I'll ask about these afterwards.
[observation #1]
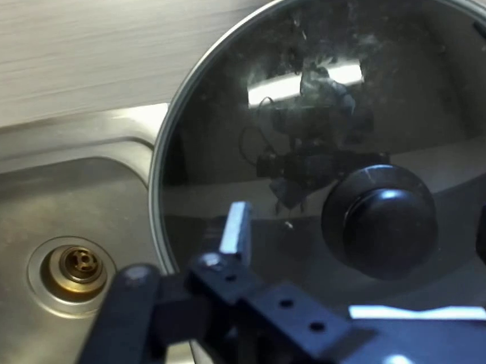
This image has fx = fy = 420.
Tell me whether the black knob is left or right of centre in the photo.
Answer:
right
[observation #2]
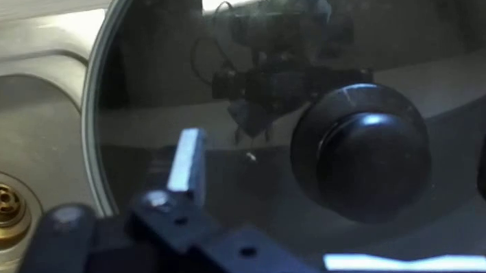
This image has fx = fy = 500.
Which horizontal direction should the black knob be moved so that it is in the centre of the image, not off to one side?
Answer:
left
